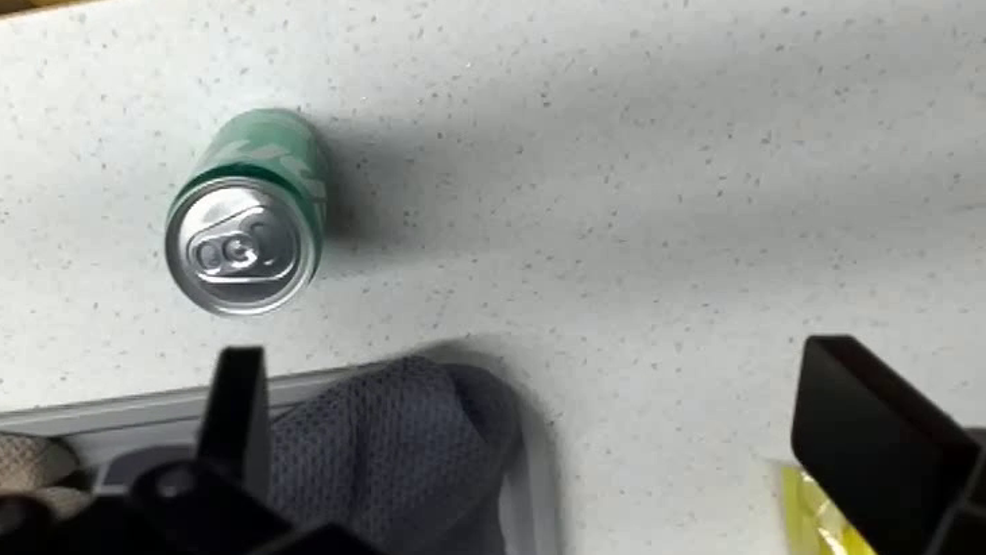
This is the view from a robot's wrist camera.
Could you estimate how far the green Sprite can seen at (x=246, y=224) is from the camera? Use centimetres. 34.5 centimetres from the camera.
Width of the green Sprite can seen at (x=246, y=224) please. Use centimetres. 5.5 centimetres, roughly.
